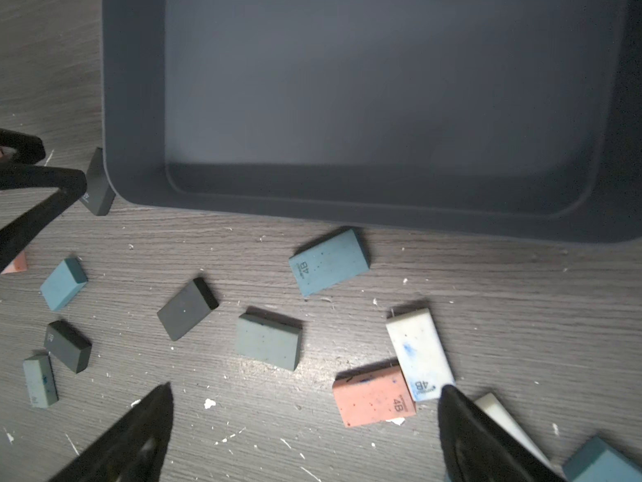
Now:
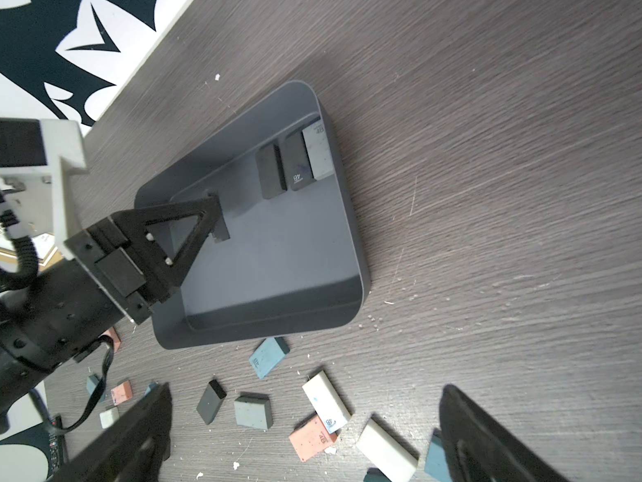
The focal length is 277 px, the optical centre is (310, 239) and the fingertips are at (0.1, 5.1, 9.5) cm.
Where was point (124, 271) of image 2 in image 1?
out of view
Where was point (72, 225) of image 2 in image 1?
out of view
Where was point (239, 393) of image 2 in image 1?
[244, 307]
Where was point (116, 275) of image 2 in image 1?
out of view
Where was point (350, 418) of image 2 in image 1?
[456, 386]
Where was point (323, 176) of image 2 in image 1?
out of view
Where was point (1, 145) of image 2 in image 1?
out of view
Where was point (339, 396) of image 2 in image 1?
[445, 351]
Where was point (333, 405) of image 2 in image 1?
[439, 364]
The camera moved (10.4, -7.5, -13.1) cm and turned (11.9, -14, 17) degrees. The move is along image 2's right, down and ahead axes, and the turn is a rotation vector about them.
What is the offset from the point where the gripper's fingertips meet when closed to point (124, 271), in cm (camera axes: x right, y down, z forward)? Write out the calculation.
Match in image 1: out of view, so can't triangulate
Estimated depth ≈ 17.8 cm
Right of the camera ≈ -12.0 cm
Down from the camera ≈ 1.9 cm
From the fingertips = (right, down, depth) - fingertips = (-12.0, 1.9, 17.8) - (0.1, 5.1, 9.5) = (-12.1, -3.2, 8.3) cm
Is that point where the fingertips would close? no
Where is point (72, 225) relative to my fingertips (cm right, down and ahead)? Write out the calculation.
Match in image 1: out of view, so can't triangulate
Estimated depth ≈ 17.6 cm
Right of the camera = (x - centre x) · depth / focal length = (72 - 310) · 17.6 / 277 = -15.1 cm
Down from the camera = (y - centre y) · depth / focal length = (225 - 239) · 17.6 / 277 = -0.9 cm
From the fingertips = (right, down, depth) - fingertips = (-15.1, -0.9, 17.6) - (0.1, 5.1, 9.5) = (-15.2, -6.0, 8.1) cm
Is that point where the fingertips would close? no
